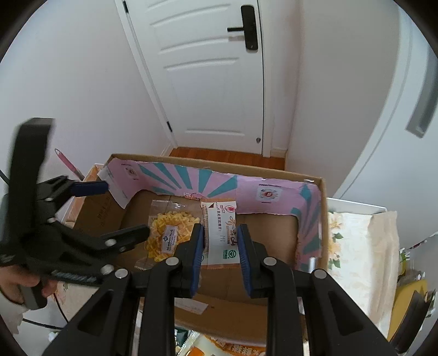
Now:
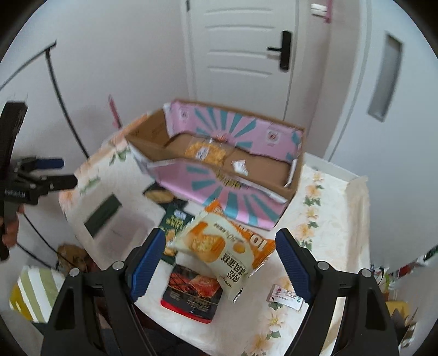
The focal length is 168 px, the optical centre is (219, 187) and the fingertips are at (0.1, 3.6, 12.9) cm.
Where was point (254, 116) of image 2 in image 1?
[232, 173]
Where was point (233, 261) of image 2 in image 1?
out of view
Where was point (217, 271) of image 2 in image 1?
out of view
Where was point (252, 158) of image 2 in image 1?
[242, 218]
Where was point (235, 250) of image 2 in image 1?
out of view
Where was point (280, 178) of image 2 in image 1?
[287, 245]
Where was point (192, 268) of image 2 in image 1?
out of view
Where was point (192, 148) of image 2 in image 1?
[154, 227]
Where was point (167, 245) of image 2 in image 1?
out of view
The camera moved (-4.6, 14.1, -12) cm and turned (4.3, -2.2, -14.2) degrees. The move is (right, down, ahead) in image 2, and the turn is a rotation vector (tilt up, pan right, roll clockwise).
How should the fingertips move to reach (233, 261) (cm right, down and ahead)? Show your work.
In image 1: out of view, so can't triangulate
Depth by eye ≈ 19.3 cm
Right of the camera ≈ 1.7 cm
Down from the camera ≈ 9.1 cm
From the fingertips = (right, down, depth) - fingertips = (1.7, 9.1, 19.3) - (0.1, 3.6, 12.9) = (1.6, 5.5, 6.4) cm
Between the fingers? no
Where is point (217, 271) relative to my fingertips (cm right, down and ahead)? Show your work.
In image 1: out of view, so can't triangulate
Depth by eye ≈ 18.8 cm
Right of the camera ≈ -0.2 cm
Down from the camera ≈ 10.3 cm
From the fingertips = (right, down, depth) - fingertips = (-0.2, 10.3, 18.8) - (0.1, 3.6, 12.9) = (-0.3, 6.7, 5.9) cm
Between the fingers? no
